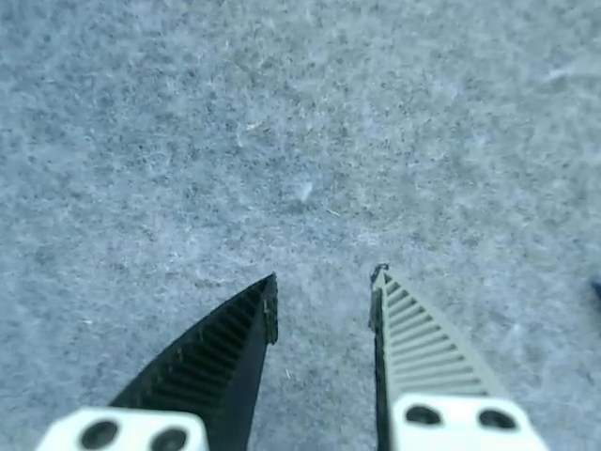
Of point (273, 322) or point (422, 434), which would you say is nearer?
point (422, 434)

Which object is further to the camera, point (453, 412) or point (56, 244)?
point (56, 244)

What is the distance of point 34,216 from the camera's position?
0.141 metres

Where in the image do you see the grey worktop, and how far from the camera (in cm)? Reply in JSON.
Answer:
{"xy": [283, 141], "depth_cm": 13.0}

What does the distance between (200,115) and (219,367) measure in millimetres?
75

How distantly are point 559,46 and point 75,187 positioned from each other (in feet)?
0.497

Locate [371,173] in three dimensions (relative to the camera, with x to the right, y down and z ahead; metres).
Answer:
(0.022, -0.016, 0.131)

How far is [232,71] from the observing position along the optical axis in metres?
0.126

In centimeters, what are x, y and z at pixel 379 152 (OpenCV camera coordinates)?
(2.4, -2.2, 13.0)

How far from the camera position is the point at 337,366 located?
0.150m

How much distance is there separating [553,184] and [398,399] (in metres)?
0.090

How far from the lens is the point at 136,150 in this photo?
0.439 feet

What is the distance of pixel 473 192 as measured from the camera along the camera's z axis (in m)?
0.131

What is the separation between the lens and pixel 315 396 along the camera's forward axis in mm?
153

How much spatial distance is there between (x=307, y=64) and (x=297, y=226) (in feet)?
0.161

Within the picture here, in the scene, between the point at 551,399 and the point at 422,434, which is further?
the point at 551,399

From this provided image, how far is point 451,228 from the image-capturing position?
134mm

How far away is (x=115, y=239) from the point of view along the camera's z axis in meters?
0.142
